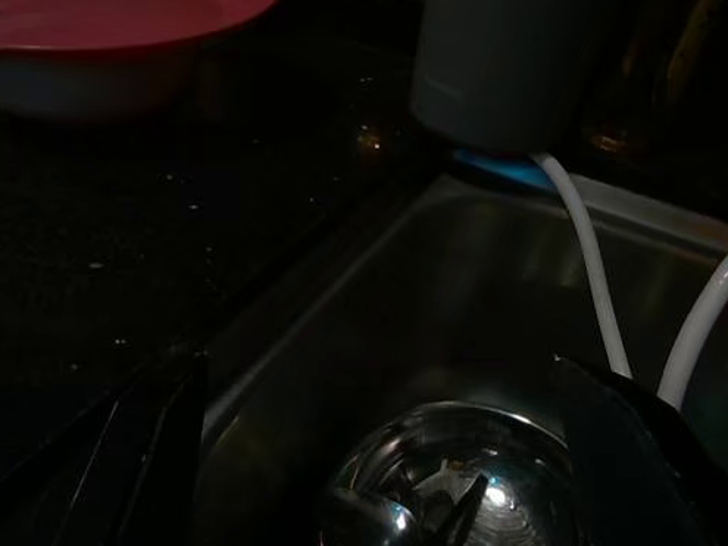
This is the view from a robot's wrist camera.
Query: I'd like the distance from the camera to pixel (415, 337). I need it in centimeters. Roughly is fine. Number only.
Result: 45
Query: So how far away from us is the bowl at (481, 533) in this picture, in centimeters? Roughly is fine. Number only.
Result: 39
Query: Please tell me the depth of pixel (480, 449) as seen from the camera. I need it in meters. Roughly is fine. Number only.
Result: 0.41
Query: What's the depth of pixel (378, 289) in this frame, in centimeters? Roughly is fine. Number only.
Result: 37
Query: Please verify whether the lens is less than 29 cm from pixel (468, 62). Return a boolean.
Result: False
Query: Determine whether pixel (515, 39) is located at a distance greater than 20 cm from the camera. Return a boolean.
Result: True
